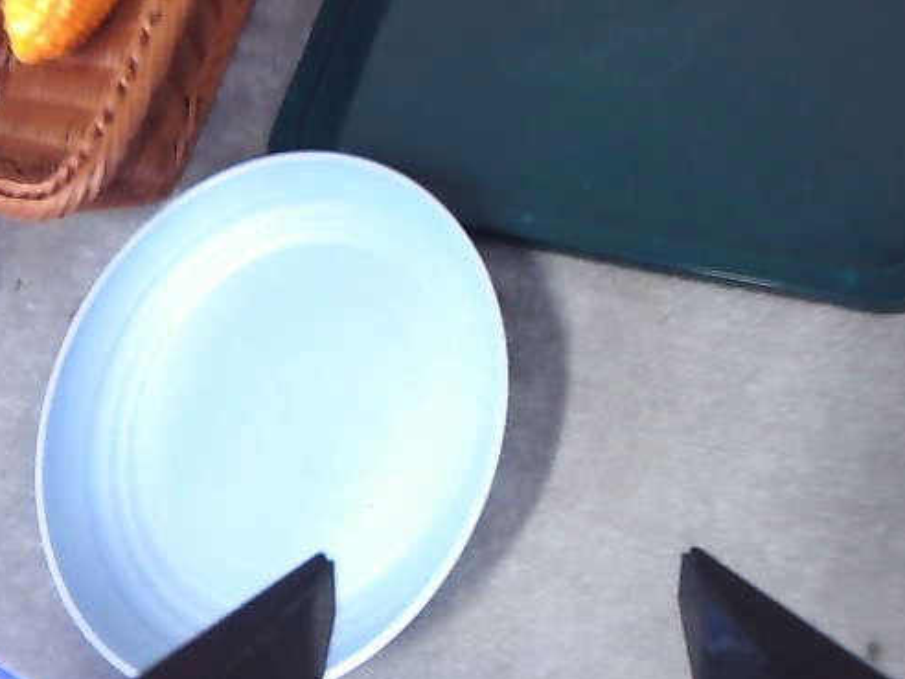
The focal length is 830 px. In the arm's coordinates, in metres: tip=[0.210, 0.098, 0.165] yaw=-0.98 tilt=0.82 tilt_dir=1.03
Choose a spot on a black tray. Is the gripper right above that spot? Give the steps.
Black tray: pixel (694, 105)
Spot straight below the gripper: (701, 632)
Offset right in the picture ~ 0.012 m
Offset up in the picture ~ 0.171 m
Picture right, in the arm's axes = (cos(yaw), sin(yaw)) = (cos(-0.98), sin(-0.98)) = (0.557, -0.830)
Picture up, in the arm's axes = (-sin(yaw), cos(yaw)) = (0.830, 0.557)
Move = offset right * picture right + offset up * picture up = 0.012 * (0.557, -0.830) + 0.171 * (0.830, 0.557) = (0.149, 0.085) m
Target = tip + move = (0.210, 0.098) + (0.149, 0.085) = (0.359, 0.183) m
Distance to move = sqrt(0.149**2 + 0.085**2) = 0.172 m
Lined up (within 0.02 m)? 0.172 >= 0.02, so no
